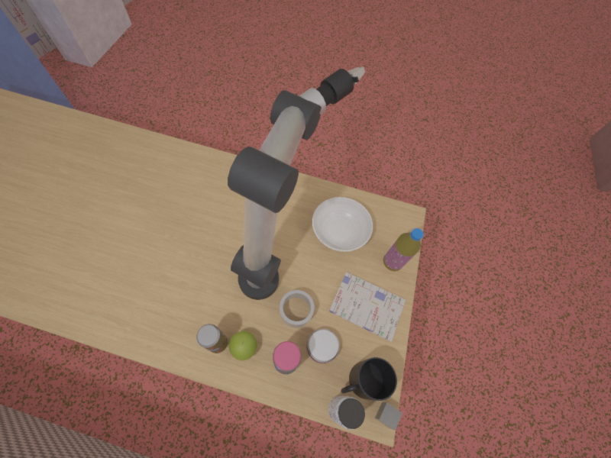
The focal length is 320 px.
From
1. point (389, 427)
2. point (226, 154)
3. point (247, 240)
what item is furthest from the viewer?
point (226, 154)

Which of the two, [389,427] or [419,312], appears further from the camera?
[419,312]

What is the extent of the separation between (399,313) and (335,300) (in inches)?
7.33

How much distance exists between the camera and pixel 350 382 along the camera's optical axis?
82.5 cm

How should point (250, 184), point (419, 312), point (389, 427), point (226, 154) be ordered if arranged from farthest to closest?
1. point (419, 312)
2. point (226, 154)
3. point (389, 427)
4. point (250, 184)

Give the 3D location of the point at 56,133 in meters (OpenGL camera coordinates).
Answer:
(-0.875, 0.334, -1.128)

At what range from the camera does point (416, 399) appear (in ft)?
4.513

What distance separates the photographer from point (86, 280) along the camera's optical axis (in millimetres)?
907

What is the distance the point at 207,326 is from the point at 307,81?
6.376 feet

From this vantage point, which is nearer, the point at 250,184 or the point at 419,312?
the point at 250,184

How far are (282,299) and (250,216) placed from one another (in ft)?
1.091

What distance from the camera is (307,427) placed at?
4.275 ft

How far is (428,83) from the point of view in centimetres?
229.5

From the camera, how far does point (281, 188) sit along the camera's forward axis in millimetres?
540

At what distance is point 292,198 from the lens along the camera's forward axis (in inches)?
42.35

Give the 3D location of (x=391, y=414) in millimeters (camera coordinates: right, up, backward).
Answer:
(206, -445, -773)

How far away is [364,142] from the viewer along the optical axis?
200.6 centimetres

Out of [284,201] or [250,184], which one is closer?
[250,184]

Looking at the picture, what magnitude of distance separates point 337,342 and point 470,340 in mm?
974

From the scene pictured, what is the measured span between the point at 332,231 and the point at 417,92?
1699 millimetres

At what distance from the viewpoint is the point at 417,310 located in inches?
61.04

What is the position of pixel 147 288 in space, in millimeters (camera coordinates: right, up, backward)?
(-446, -169, -909)

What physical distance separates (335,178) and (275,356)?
131.2 cm
